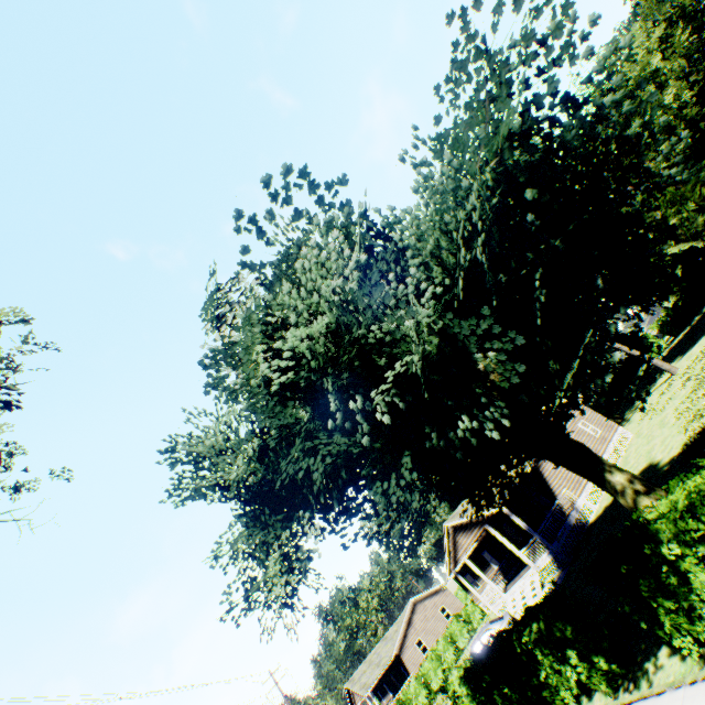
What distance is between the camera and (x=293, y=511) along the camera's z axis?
342 inches

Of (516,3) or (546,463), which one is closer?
(516,3)

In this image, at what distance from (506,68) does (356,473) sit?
340 inches

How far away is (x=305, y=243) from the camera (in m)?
8.23

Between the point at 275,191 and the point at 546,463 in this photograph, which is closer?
the point at 275,191

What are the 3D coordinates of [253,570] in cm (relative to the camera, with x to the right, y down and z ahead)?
(-235, 518, 839)

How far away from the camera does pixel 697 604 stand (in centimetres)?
668

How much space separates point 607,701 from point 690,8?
63.9m

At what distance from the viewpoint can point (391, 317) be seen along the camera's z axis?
5258mm

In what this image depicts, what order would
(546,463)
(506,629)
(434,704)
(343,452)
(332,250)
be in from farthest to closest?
(434,704), (546,463), (506,629), (332,250), (343,452)

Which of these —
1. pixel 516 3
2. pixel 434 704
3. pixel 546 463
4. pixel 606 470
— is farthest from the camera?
pixel 434 704

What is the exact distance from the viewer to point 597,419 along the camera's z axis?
30234 millimetres

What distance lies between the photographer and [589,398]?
29.0 feet

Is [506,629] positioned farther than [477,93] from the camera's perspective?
Yes

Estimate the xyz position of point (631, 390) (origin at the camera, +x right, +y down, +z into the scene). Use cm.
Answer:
(518, 71, 654)

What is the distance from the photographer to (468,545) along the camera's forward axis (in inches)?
1026

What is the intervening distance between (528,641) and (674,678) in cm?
389

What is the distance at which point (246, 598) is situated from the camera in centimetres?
798

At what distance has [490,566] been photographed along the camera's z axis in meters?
32.6

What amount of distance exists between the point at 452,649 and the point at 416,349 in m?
41.1

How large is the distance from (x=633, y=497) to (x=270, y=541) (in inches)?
327

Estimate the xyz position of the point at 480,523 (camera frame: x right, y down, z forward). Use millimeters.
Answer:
(8857, 11822, 24328)

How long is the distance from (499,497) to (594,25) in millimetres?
10978
